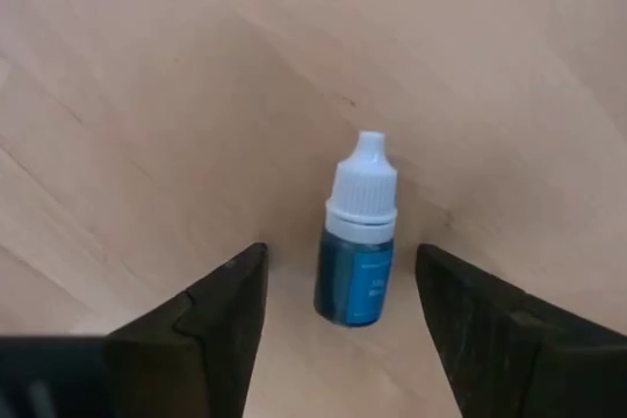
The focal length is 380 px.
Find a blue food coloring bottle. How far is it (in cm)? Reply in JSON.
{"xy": [355, 256], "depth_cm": 8.8}
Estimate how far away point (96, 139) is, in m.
0.095
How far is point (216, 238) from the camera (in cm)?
10.4
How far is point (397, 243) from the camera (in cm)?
10.5
